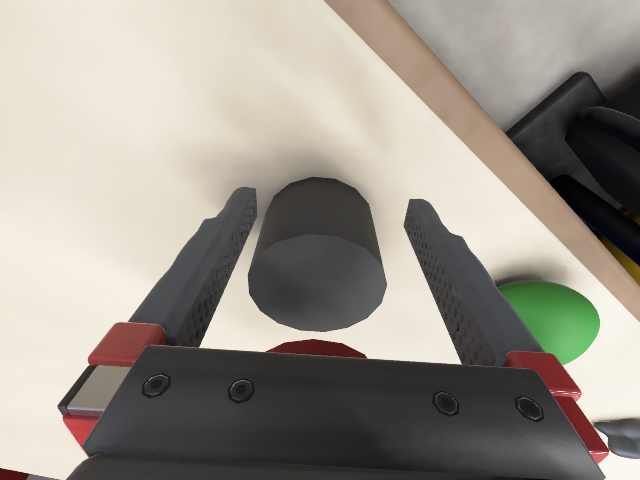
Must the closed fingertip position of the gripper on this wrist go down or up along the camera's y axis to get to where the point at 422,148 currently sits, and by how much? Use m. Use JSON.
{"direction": "up", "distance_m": 0.046}

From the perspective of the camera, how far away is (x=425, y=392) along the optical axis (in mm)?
57

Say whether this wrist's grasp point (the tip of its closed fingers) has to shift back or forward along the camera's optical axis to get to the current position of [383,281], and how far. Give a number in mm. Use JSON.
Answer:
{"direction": "forward", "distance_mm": 26}

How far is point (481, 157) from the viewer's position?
0.721 ft

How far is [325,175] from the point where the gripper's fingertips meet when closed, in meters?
0.07

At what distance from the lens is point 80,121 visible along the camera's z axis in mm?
207

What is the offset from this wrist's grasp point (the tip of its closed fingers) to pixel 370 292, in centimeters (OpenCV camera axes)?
(2.6, 5.2, 3.2)

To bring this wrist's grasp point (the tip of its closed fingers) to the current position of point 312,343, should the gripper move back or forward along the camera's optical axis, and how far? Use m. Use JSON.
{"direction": "back", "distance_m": 0.034}

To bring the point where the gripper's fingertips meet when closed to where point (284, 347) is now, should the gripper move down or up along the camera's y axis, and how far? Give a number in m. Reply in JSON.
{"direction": "down", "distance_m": 0.065}

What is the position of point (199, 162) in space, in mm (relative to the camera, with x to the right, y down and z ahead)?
(-88, -56, 223)

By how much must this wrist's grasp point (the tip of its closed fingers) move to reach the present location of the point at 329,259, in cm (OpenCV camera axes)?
(-0.1, 2.9, 1.6)

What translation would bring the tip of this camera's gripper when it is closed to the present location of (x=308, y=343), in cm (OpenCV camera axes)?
(-1.1, 6.3, -3.4)

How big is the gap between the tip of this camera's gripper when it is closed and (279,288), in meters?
0.07

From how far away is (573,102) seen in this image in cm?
97.3

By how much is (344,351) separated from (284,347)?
0.03m

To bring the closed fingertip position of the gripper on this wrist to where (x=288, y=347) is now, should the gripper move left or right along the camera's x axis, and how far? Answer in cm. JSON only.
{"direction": "left", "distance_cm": 2.0}

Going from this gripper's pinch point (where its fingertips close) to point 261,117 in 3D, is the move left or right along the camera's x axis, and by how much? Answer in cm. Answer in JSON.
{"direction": "left", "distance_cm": 4.5}

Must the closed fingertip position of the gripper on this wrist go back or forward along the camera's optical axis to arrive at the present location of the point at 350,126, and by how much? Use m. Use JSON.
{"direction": "forward", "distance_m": 0.039}
